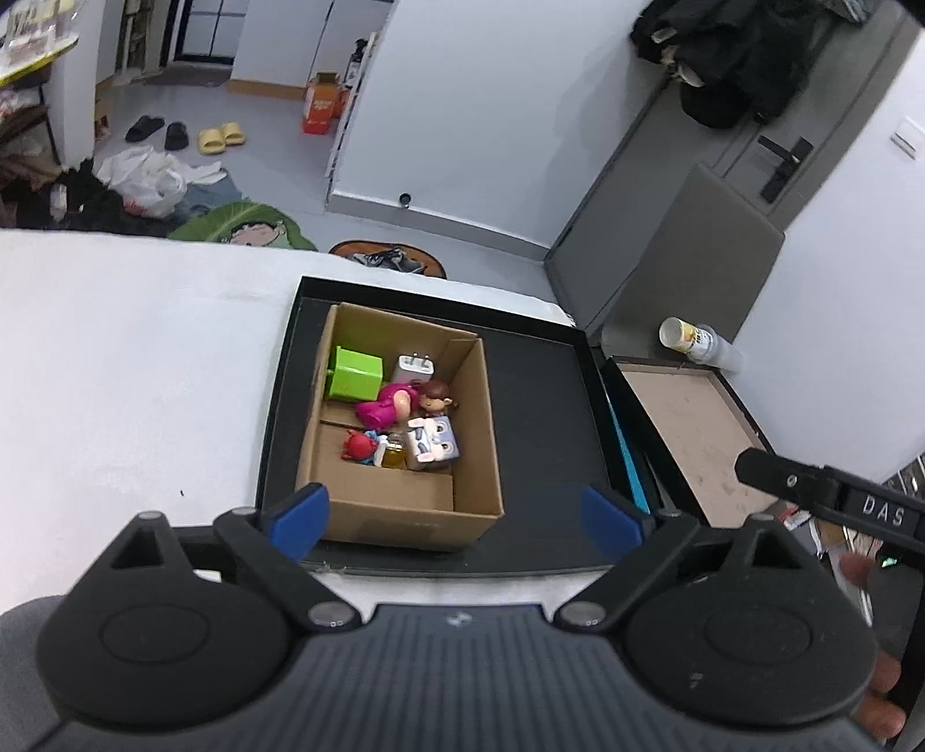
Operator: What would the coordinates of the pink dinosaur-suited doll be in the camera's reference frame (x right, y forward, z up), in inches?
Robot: -2.4, 16.6, -0.7
